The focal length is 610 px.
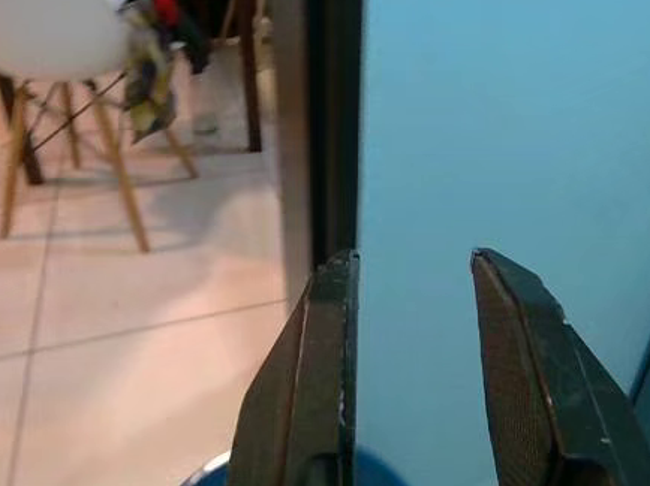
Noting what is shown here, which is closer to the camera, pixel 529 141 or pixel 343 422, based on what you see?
pixel 343 422

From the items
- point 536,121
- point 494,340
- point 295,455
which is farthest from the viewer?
point 536,121

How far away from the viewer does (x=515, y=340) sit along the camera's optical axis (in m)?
0.081

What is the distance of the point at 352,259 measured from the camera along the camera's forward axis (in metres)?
0.099

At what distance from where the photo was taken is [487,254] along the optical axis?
0.333ft

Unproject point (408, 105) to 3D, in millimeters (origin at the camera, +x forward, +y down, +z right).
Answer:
(488, -112, 68)

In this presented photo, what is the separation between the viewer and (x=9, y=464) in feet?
3.681

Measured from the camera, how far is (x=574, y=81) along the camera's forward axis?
1.690ft

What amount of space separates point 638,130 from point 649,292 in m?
0.272

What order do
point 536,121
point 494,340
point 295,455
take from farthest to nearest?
1. point 536,121
2. point 494,340
3. point 295,455

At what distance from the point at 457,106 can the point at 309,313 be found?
17.70 inches

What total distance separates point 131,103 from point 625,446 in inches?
55.11

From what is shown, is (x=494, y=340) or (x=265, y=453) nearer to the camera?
(x=265, y=453)

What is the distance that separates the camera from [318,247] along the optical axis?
0.591m

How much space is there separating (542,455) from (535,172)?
1.776ft

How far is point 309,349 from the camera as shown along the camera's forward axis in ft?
0.261

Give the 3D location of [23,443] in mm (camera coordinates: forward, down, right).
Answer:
(1154, 357, -539)

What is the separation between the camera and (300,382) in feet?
0.247

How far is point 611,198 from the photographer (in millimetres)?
623

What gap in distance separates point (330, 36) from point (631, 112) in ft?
1.010

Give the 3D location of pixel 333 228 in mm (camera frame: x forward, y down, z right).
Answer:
(553, -14, 8)

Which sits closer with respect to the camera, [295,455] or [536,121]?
[295,455]
